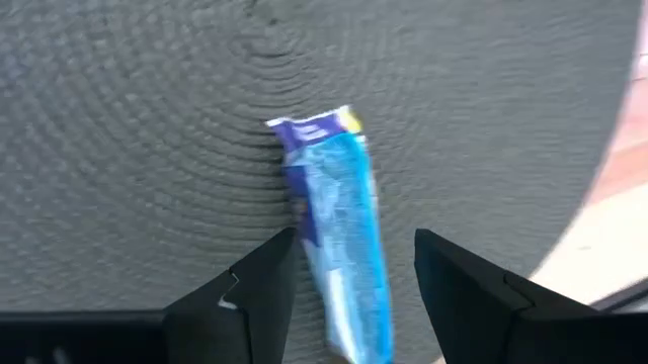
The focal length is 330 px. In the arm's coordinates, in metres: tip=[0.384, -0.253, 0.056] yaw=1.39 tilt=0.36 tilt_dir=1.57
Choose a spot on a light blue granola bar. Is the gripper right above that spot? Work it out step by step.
Light blue granola bar: at (339, 233)
Going straight down, the gripper lands at: (343, 228)
Error right in the picture ≈ -0.002 m
Error up in the picture ≈ -0.001 m
Picture right, in the arm's axes = (cos(yaw), sin(yaw)) = (cos(1.39), sin(1.39)) = (0.180, 0.984)
Picture up, in the arm's axes = (-sin(yaw), cos(yaw)) = (-0.984, 0.180)
Move = error right × picture right + error up × picture up = -0.002 × (0.180, 0.984) + (-0.001) × (-0.984, 0.180) = (0.001, -0.002) m
Goal = tip + move = (0.384, -0.253) + (0.001, -0.002) = (0.385, -0.255) m
Length of the move = √(0.001² + (-0.002)²) = 0.002 m
Lined up (within 0.02 m)? 0.002 < 0.02, so yes
